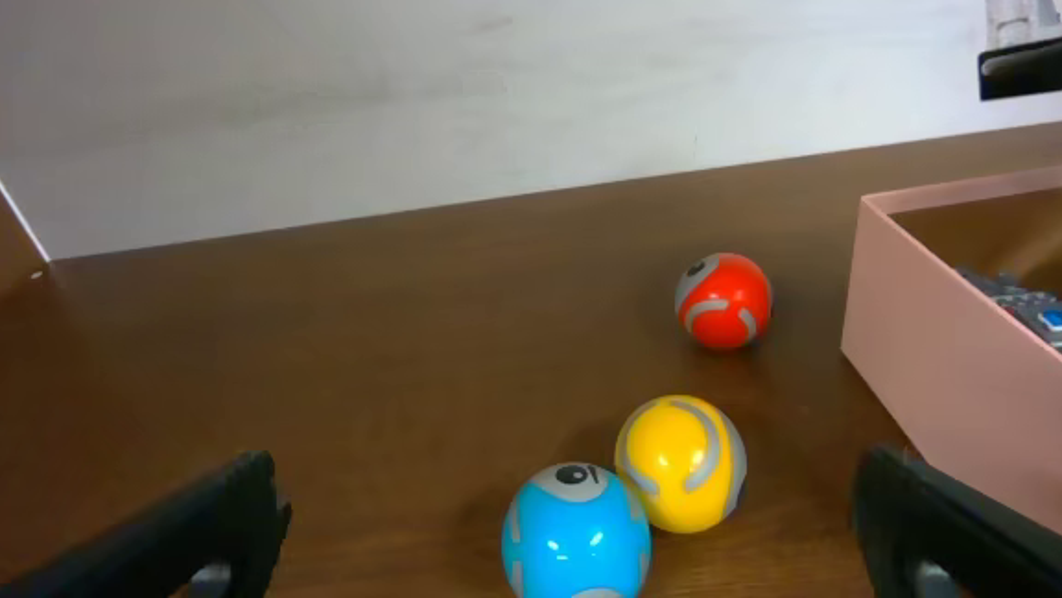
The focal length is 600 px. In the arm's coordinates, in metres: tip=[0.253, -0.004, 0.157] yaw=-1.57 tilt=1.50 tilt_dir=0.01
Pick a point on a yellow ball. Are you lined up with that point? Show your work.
Yellow ball: pixel (679, 443)
Going straight down, the gripper lands: below the image
Error right in the image ≈ 0.029 m
Error up in the image ≈ 0.113 m
Image right, in the arm's axes = (cos(yaw), sin(yaw)) = (cos(-1.57), sin(-1.57)) = (0.001, -1.000)
Image up, in the arm's axes = (-sin(yaw), cos(yaw)) = (1.000, 0.001)
Move = error right × image right + error up × image up = 0.029 × (0.001, -1.000) + 0.113 × (1.000, 0.001) = (0.113, -0.029) m
Target = tip + move = (0.253, -0.004) + (0.113, -0.029) = (0.366, -0.033) m
Length of the move = √(0.113² + (-0.029)²) = 0.117 m
Lined up (within 0.02 m)? 0.117 ≥ 0.02, so no
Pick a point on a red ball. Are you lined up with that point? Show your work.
Red ball: pixel (725, 290)
Going straight down, the gripper lands: below the image
Error right in the image ≈ 0.072 m
Error up in the image ≈ 0.230 m
Image right, in the arm's axes = (cos(yaw), sin(yaw)) = (cos(-1.57), sin(-1.57)) = (0.001, -1.000)
Image up, in the arm's axes = (-sin(yaw), cos(yaw)) = (1.000, 0.001)
Move = error right × image right + error up × image up = 0.072 × (0.001, -1.000) + 0.230 × (1.000, 0.001) = (0.230, -0.072) m
Target = tip + move = (0.253, -0.004) + (0.230, -0.072) = (0.483, -0.076) m
Length of the move = √(0.230² + (-0.072)²) = 0.241 m
Lined up (within 0.02 m)? 0.241 ≥ 0.02, so no
